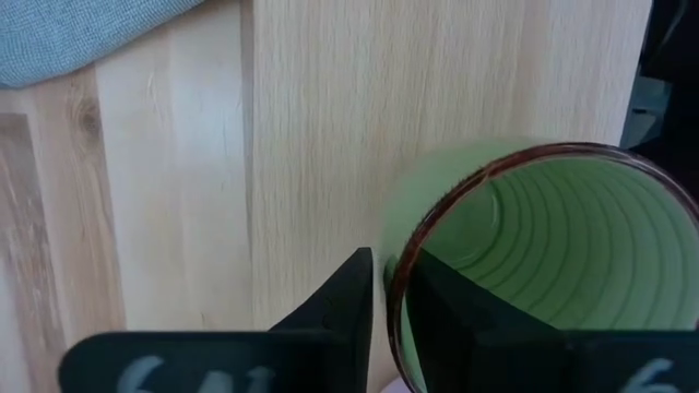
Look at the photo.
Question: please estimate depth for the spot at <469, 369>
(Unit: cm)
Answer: 6.0cm, roughly.

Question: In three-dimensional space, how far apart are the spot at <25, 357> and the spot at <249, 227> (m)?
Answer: About 0.190m apart.

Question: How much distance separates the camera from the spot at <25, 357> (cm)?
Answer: 25.2cm or so.

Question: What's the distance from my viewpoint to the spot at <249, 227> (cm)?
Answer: It's 24.0cm away.

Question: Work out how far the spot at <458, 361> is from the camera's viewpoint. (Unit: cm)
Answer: Its depth is about 6.4cm.

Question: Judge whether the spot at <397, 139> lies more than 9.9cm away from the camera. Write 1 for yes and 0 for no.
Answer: 1

